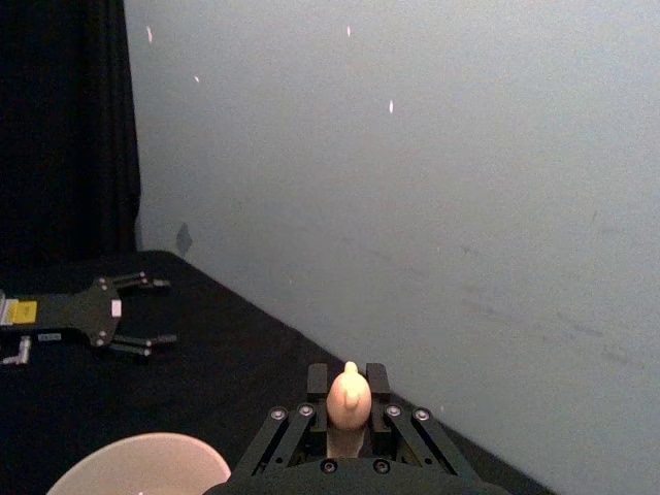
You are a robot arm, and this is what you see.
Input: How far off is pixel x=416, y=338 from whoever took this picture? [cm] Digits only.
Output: 51.1
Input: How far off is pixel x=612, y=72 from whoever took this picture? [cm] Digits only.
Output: 33.2
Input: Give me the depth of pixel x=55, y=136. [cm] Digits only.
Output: 87.5
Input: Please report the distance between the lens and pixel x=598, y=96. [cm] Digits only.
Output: 34.1
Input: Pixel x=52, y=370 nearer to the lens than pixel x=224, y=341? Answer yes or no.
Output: Yes.
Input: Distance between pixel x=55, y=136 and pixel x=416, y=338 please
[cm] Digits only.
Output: 86.9
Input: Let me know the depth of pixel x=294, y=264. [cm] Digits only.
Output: 64.3
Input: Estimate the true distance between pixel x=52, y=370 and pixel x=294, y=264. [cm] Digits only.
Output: 34.7
